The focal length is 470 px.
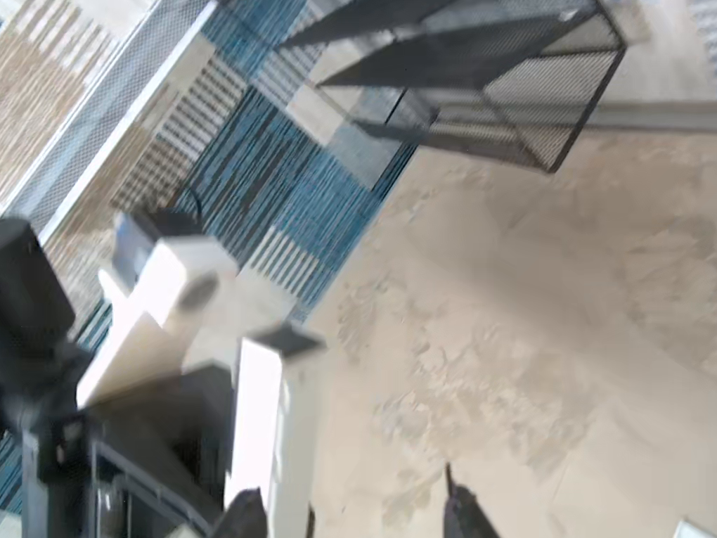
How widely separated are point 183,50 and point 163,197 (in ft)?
0.626

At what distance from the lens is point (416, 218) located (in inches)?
25.38

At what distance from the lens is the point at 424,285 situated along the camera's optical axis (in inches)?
22.30

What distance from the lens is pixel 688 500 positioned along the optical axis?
0.297 meters

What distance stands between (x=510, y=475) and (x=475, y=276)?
194 millimetres

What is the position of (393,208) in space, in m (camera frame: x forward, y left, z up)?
(0.699, -0.052, 0.085)

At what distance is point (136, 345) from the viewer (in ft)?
0.693

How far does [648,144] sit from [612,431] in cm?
24.9

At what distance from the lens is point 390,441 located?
19.18 inches

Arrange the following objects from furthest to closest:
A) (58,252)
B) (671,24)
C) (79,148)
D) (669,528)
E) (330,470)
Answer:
1. (58,252)
2. (79,148)
3. (330,470)
4. (671,24)
5. (669,528)

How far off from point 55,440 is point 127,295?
6.3 centimetres

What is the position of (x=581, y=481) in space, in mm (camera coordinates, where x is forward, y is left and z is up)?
(345, -157, -139)

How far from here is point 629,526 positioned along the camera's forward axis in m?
0.312

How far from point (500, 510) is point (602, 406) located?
0.107m

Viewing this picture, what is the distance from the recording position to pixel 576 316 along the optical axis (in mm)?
406

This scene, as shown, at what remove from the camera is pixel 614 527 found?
0.318 metres

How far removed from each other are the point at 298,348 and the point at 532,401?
0.294m

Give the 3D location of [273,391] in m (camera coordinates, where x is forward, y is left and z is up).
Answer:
(0.163, 0.029, -0.039)

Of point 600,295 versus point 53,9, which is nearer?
point 600,295

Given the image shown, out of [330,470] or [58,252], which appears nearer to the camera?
[330,470]

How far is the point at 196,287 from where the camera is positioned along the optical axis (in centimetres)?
19.8

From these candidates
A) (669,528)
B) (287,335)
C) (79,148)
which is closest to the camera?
(287,335)
